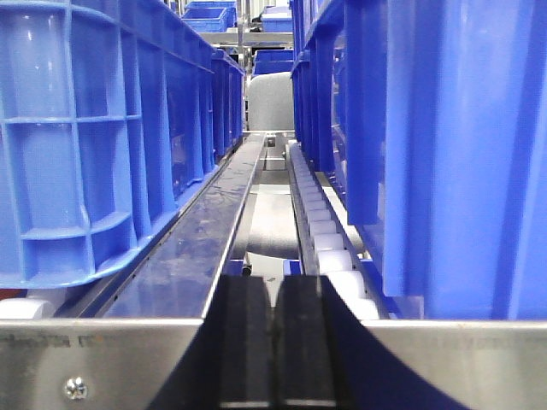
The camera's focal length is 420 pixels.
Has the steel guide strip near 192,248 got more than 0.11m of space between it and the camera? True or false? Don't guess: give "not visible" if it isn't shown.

true

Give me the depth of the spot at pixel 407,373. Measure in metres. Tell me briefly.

Somewhere near 0.073m.

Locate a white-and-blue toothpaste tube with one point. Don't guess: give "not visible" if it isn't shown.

not visible

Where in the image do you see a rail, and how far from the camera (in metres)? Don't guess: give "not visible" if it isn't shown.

103,363, 0.167m

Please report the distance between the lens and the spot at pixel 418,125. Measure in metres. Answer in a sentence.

Its depth is about 0.185m.

